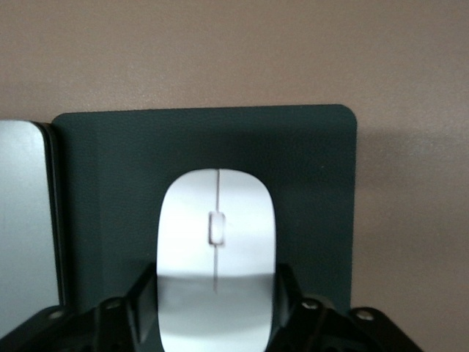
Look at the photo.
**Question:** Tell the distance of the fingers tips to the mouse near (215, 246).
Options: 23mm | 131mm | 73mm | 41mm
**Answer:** 41mm

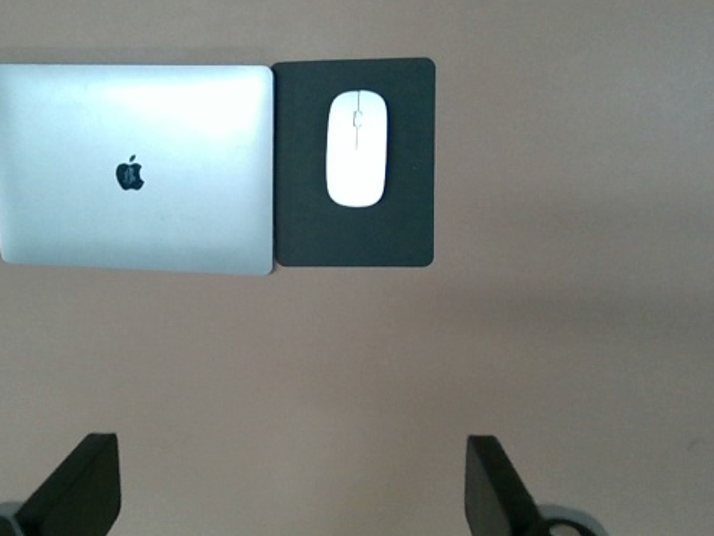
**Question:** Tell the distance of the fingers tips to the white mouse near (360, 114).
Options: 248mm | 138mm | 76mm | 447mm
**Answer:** 447mm

